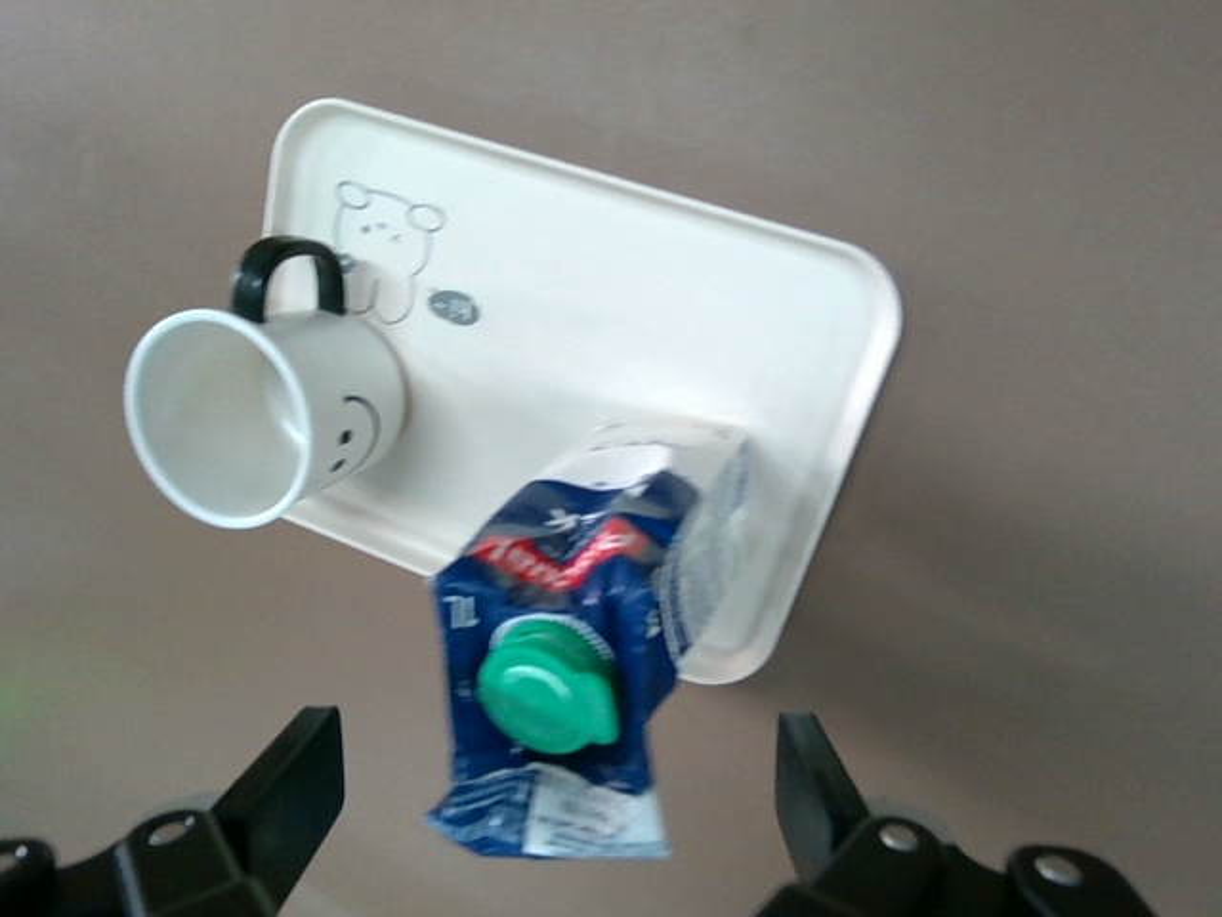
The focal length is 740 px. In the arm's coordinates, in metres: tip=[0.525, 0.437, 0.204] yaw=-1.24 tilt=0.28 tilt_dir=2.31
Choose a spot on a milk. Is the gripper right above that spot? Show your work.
Milk: at (556, 648)
Where the gripper would land: (578, 710)
Gap right in the picture ≈ -0.005 m
Gap up in the picture ≈ 0.014 m
Picture right, in the arm's axes = (cos(yaw), sin(yaw)) = (cos(-1.24), sin(-1.24)) = (0.325, -0.946)
Picture up, in the arm's axes = (-sin(yaw), cos(yaw)) = (0.946, 0.325)
Move = gap right × picture right + gap up × picture up = -0.005 × (0.325, -0.946) + 0.014 × (0.946, 0.325) = (0.012, 0.009) m
Goal = tip + move = (0.525, 0.437) + (0.012, 0.009) = (0.537, 0.446) m
Distance to move = √(0.012² + 0.009²) = 0.015 m
Lined up (within 0.02 m)? 0.015 < 0.02, so yes
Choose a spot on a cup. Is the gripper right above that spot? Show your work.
Cup: at (270, 411)
Where the gripper would land: (578, 710)
Gap right in the picture ≈ -0.218 m
Gap up in the picture ≈ 0.037 m
Picture right, in the arm's axes = (cos(yaw), sin(yaw)) = (cos(-1.24), sin(-1.24)) = (0.325, -0.946)
Picture up, in the arm's axes = (-sin(yaw), cos(yaw)) = (0.946, 0.325)
Move = gap right × picture right + gap up × picture up = -0.218 × (0.325, -0.946) + 0.037 × (0.946, 0.325) = (-0.036, 0.218) m
Goal = tip + move = (0.525, 0.437) + (-0.036, 0.218) = (0.489, 0.655) m
Distance to move = √((-0.036)² + 0.218²) = 0.221 m
Lined up (within 0.02 m)? 0.221 ≥ 0.02, so no
